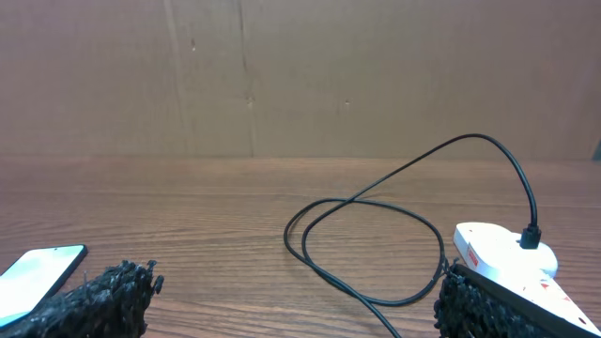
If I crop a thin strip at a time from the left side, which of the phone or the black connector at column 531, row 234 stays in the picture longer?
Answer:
The black connector.
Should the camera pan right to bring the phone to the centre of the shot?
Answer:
No.
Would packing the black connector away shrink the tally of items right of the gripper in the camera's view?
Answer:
Yes.
